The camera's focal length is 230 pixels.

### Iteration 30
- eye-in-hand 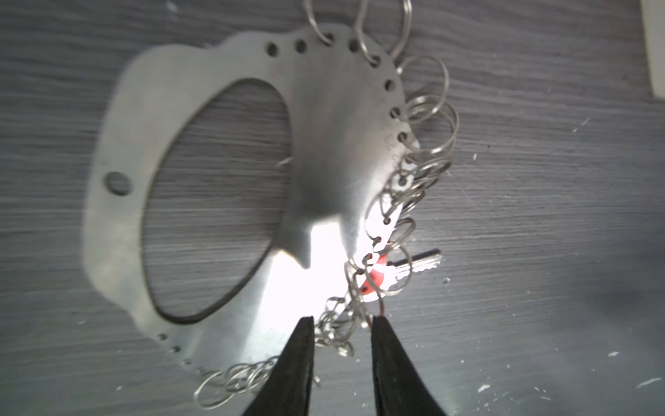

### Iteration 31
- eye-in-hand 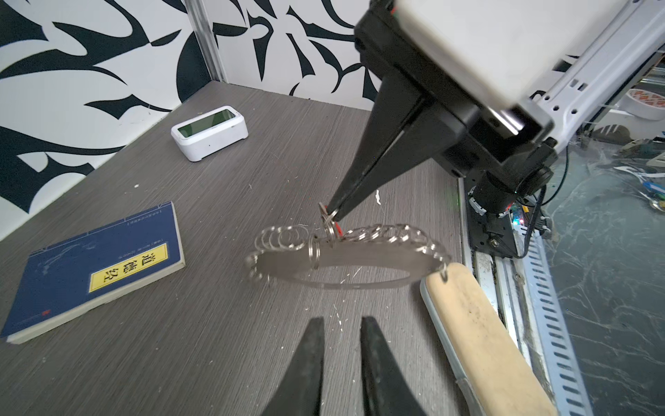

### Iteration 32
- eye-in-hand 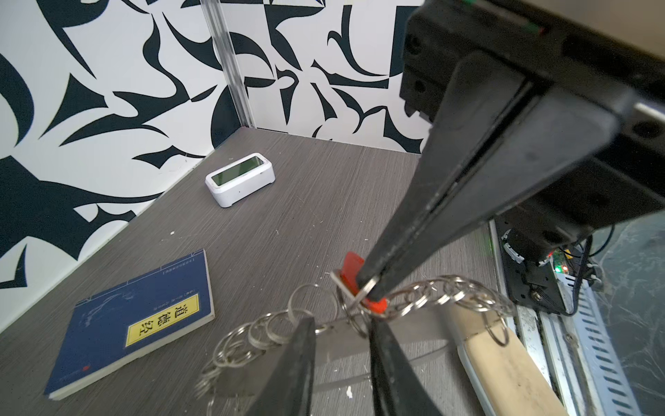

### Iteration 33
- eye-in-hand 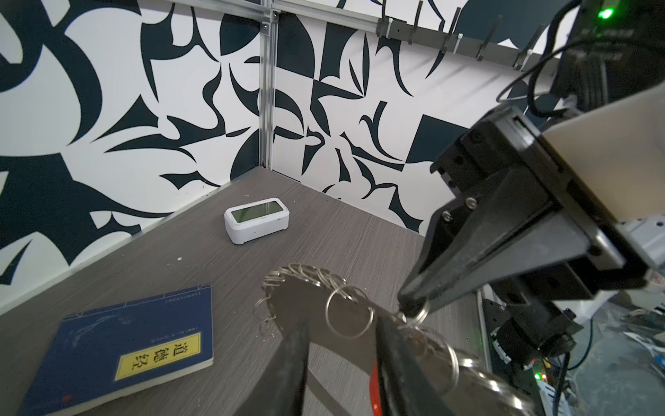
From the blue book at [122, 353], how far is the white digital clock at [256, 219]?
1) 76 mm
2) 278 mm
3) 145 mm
2) 278 mm
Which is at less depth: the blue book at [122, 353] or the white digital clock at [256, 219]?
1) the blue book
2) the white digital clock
1) the blue book
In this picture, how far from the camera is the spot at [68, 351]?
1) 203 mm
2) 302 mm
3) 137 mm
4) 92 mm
2) 302 mm
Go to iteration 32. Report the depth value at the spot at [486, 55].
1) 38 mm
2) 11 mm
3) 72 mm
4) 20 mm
3) 72 mm
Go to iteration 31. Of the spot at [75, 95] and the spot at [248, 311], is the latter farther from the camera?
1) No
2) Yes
1) No
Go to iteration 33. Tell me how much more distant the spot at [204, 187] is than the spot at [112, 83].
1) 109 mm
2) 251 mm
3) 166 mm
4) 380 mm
2) 251 mm
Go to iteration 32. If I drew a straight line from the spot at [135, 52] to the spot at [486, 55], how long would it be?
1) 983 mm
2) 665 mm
2) 665 mm
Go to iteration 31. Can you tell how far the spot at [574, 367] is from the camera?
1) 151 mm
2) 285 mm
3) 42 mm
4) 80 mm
2) 285 mm
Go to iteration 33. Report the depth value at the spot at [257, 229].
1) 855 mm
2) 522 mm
2) 522 mm
